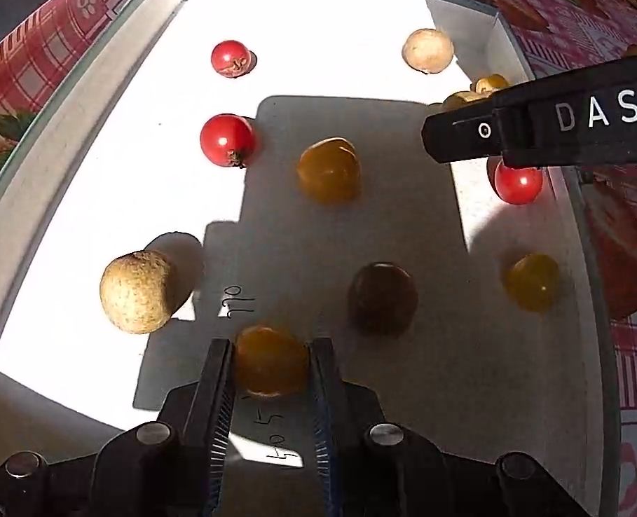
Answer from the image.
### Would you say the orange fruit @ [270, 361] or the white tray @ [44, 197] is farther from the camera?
The white tray

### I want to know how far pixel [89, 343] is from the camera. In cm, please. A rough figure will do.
Approx. 12 cm

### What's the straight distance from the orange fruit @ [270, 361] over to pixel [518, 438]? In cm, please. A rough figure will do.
Approx. 9 cm

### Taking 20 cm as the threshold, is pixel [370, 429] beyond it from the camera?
No

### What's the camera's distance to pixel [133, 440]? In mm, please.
Approx. 69 mm

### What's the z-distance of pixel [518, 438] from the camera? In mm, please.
Approx. 130 mm

